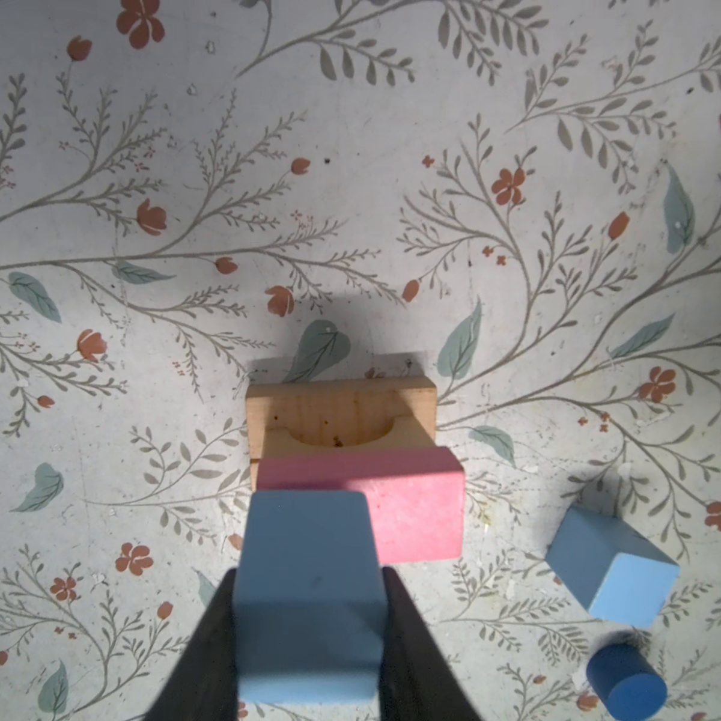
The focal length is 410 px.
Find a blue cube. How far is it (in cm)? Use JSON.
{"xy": [309, 599], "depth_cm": 7.7}
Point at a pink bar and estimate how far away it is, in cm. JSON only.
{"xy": [410, 482], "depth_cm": 11.6}
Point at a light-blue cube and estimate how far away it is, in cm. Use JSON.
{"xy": [617, 574], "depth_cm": 16.3}
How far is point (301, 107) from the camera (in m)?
0.146
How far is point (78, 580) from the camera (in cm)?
18.7
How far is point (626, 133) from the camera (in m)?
0.153
